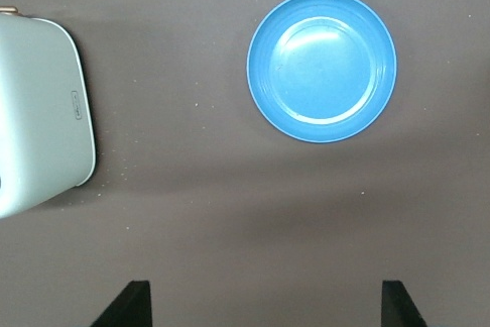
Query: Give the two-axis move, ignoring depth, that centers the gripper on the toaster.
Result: To center the toaster on the tool axis, the gripper moves 0.270 m left and 0.042 m up.
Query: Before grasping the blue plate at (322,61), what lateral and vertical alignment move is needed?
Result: The in-plane displacement between the gripper axis and the blue plate amounts to 0.050 m right and 0.137 m up.
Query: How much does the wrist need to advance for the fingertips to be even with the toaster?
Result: Counting only the direction the gripper points, the toaster is ahead of the jaw tips by 0.254 m.
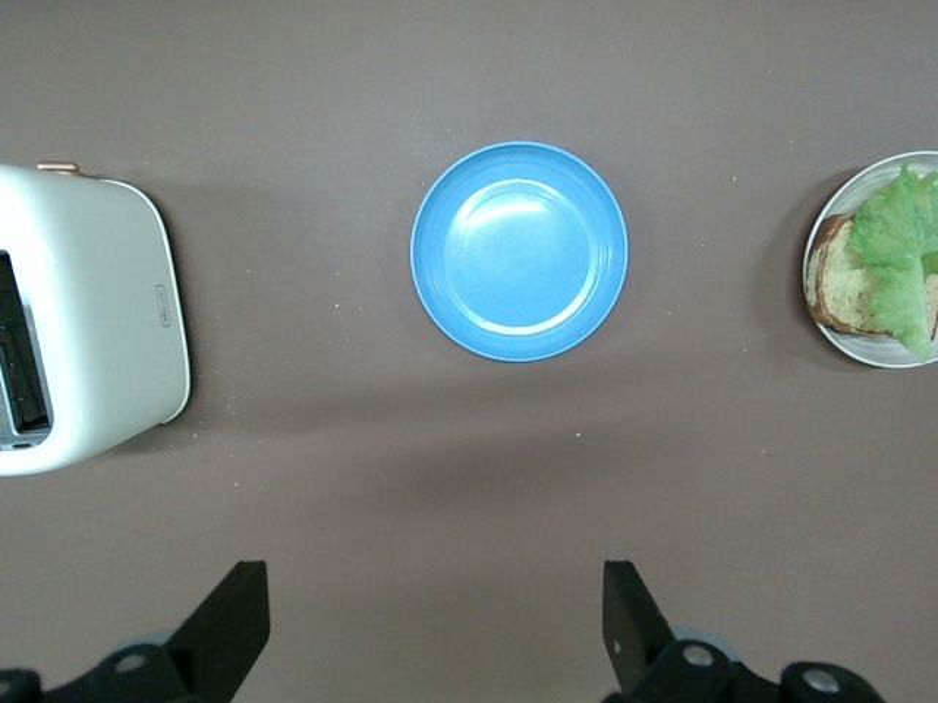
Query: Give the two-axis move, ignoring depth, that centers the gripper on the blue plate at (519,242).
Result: To center the blue plate on the tool axis, the gripper moves 0.053 m right and 0.138 m up.
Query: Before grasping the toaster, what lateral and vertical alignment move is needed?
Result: The in-plane displacement between the gripper axis and the toaster amounts to 0.269 m left and 0.058 m up.
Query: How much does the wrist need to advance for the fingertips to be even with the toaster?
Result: Counting only the direction the gripper points, the toaster is ahead of the jaw tips by 0.254 m.
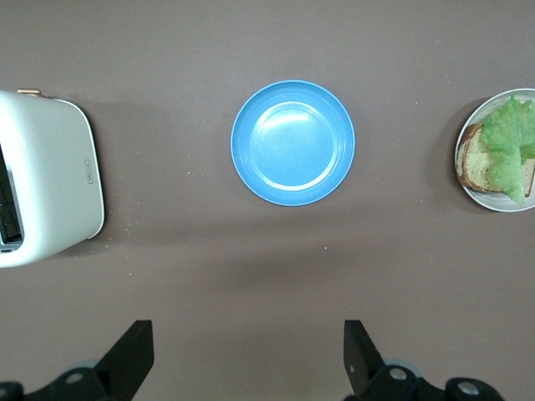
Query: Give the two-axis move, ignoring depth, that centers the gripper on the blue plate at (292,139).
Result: To center the blue plate on the tool axis, the gripper moves 0.047 m right and 0.135 m up.
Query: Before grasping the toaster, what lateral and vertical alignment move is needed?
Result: The in-plane displacement between the gripper axis and the toaster amounts to 0.274 m left and 0.061 m up.
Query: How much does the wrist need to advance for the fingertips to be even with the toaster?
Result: Counting only the direction the gripper points, the toaster is ahead of the jaw tips by 0.258 m.
